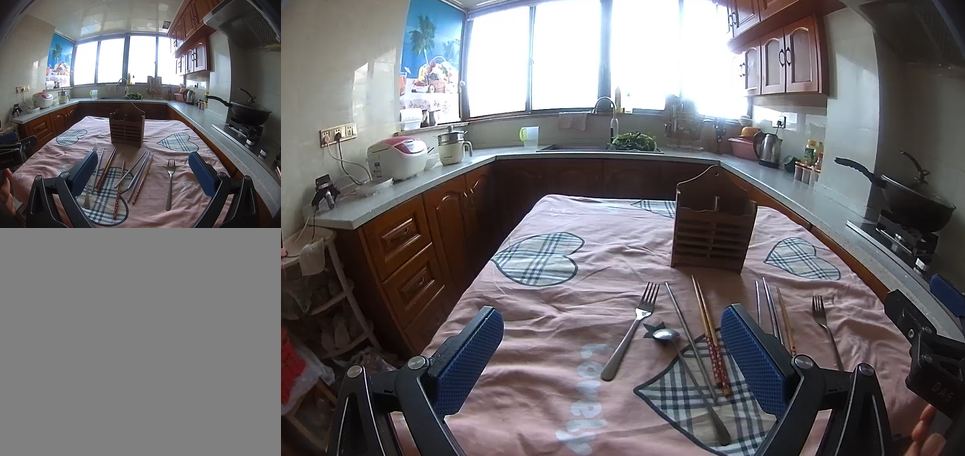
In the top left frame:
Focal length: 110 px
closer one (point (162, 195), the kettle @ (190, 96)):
point (162, 195)
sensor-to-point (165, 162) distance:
35.6cm
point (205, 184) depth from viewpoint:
6.6cm
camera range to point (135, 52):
201.3cm
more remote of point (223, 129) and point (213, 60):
point (213, 60)
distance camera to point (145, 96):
202.9cm
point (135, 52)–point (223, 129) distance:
223.6cm
